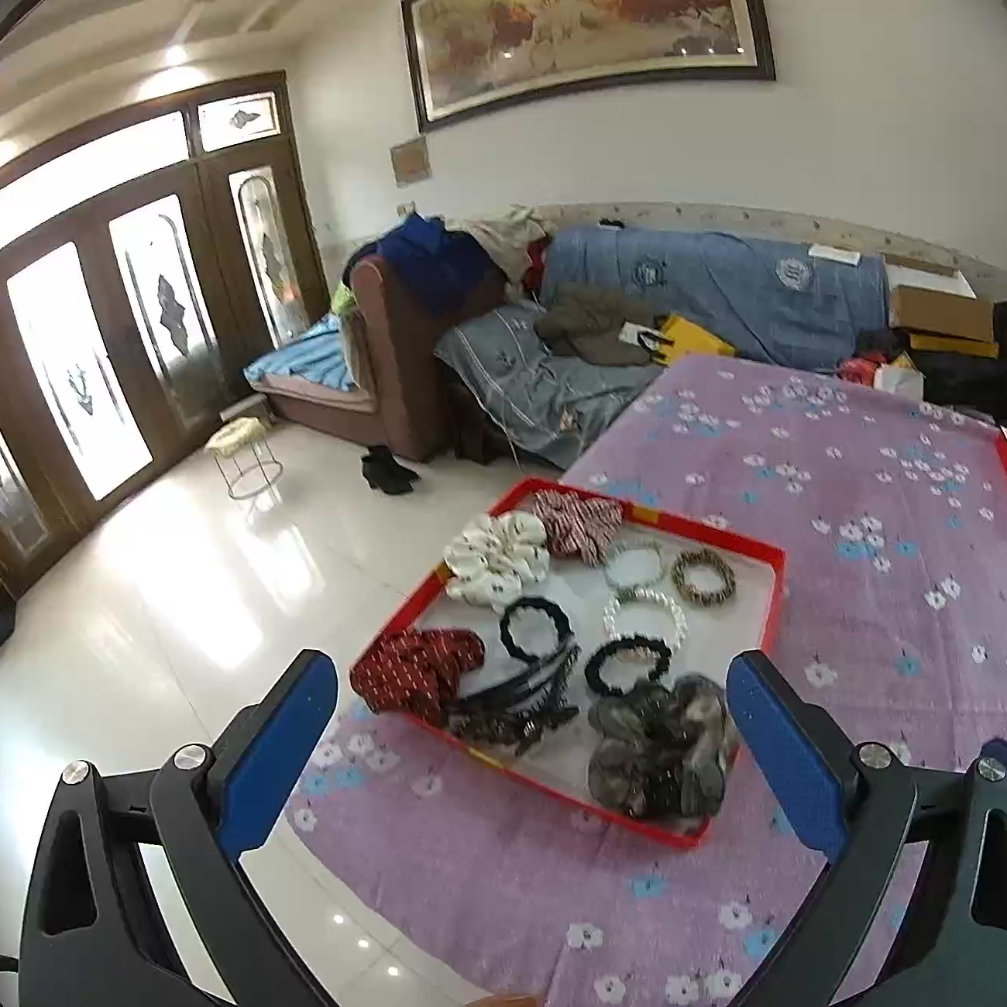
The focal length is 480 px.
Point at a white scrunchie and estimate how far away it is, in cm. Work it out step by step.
Pixel: (497, 555)
Opposite edges: (450, 569), (549, 556)
Size in pixels = sqrt((549 - 450)**2 + (569 - 556)**2) = 100 px
Real size ~ 8.3 cm
Distance = focal length * real size / size in pixels = 480 * 8.3 / 100 = 39.8 cm
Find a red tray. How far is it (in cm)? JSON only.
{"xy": [768, 613], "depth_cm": 35.3}
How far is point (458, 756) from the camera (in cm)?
29.4
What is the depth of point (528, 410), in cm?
159.9
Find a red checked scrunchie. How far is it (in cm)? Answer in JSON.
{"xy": [580, 521], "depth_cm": 41.8}
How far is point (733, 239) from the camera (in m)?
1.496
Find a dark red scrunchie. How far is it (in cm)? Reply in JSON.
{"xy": [416, 675], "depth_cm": 28.9}
